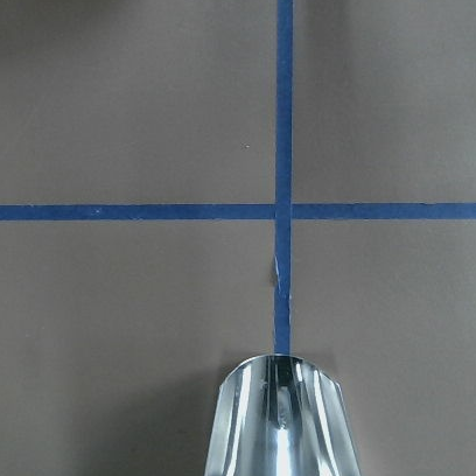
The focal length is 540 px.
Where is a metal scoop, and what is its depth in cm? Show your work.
Location: (282, 467)
Opposite edges: (211, 439), (350, 439)
Apparent span = 350 − 211 = 139 px
True span ≈ 8.3 cm
Depth = focal length × true span / apparent span = 540 × 8.3 / 139 = 32.2 cm
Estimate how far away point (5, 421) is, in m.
0.348
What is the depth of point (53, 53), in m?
0.354
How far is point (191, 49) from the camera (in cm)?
34.9
